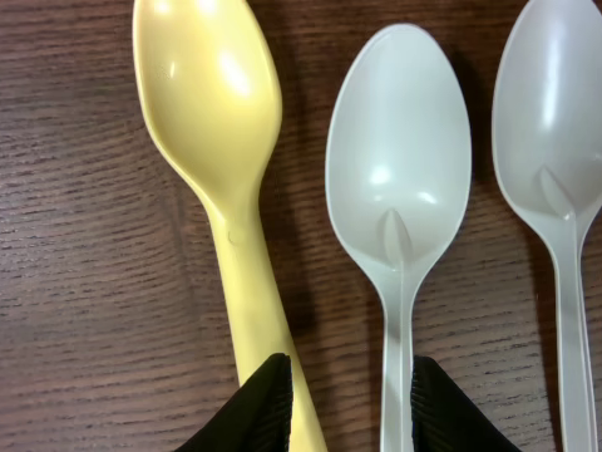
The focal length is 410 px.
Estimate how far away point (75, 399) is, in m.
0.113
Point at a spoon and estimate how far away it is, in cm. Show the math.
Position in the image: (398, 139)
Edges: (337, 237), (453, 237)
Apparent size = 453 - 337 = 116 px
True size ≈ 3.1 cm
Distance = focal length · true size / apparent size = 410 · 3.1 / 116 = 11.0 cm
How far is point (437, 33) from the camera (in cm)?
11.1
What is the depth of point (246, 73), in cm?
9.6
